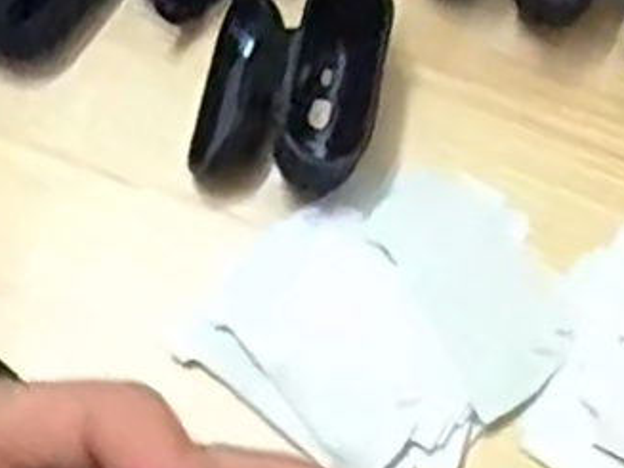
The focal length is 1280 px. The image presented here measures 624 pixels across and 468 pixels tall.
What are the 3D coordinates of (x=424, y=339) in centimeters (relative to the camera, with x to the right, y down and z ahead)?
(3.2, 3.0, 36.8)

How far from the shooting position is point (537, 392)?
1.197ft

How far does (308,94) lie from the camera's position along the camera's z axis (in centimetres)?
40.3

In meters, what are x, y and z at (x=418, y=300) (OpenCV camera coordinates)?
(0.031, 0.019, 0.372)

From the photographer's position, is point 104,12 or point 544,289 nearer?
point 544,289

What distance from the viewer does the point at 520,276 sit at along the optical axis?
1.238 feet

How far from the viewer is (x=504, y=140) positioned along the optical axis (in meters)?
0.399

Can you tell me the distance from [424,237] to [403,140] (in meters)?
0.034

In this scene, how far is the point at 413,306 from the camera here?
0.371 metres

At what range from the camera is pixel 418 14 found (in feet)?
1.367

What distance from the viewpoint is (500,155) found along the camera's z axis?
396 millimetres

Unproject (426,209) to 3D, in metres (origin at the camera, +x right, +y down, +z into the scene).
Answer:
(0.034, -0.007, 0.385)

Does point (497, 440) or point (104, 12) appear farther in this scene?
point (104, 12)

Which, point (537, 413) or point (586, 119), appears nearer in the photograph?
point (537, 413)

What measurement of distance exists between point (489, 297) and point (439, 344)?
0.021m

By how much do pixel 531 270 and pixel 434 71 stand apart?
7.4 cm

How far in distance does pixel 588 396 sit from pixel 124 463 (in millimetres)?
212

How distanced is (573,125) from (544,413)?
0.095m

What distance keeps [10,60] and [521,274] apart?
0.176m

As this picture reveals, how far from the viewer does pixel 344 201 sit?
38.5cm

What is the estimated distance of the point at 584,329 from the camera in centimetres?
37.2
